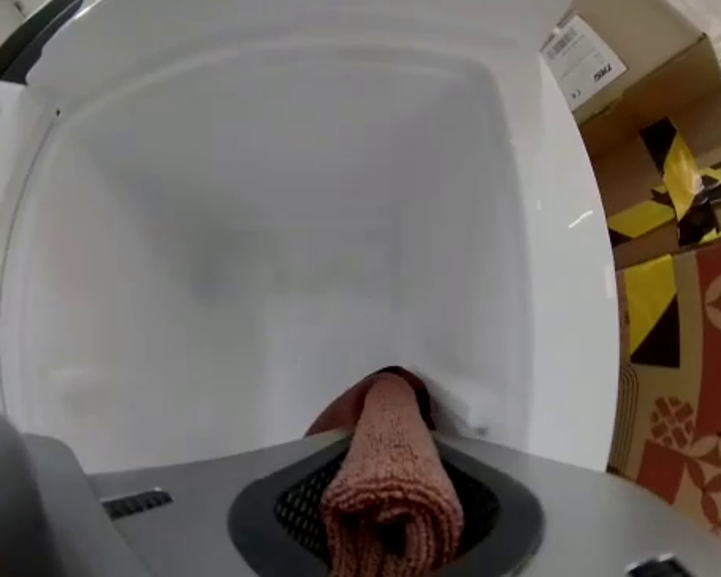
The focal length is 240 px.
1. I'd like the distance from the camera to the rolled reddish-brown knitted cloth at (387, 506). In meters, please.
0.046
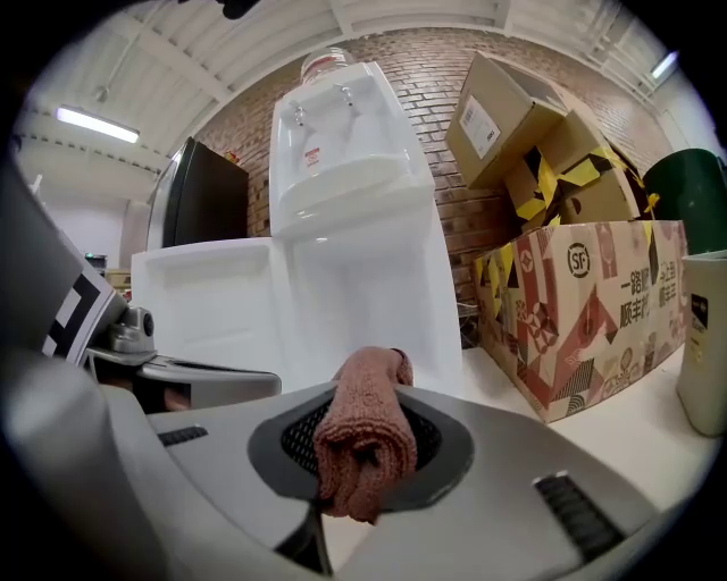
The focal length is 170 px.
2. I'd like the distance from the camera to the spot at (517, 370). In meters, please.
0.271
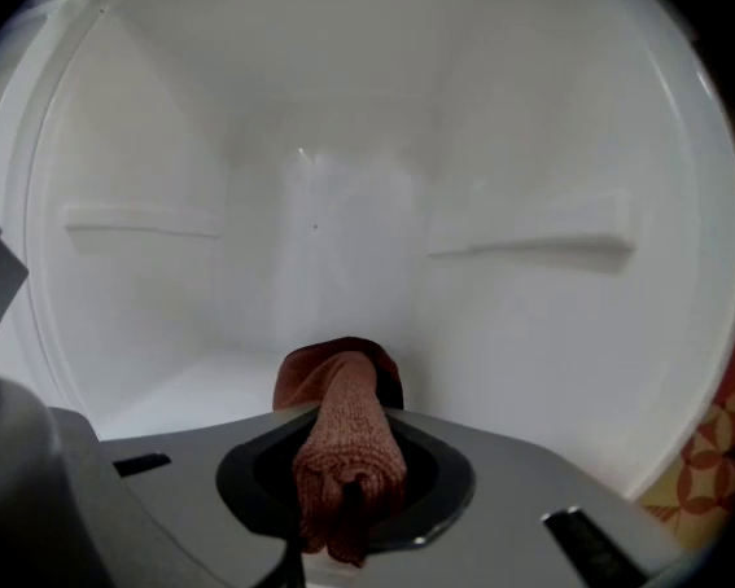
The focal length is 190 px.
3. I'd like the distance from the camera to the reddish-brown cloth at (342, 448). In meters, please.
0.049
